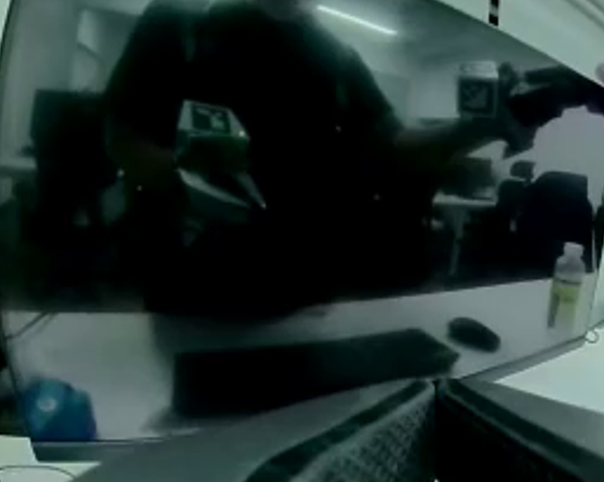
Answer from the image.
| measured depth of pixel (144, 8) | 19.9 centimeters |
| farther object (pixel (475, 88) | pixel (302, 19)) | pixel (475, 88) |
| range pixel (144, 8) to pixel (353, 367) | 29.9 centimeters |
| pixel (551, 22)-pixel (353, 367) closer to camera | pixel (353, 367) |
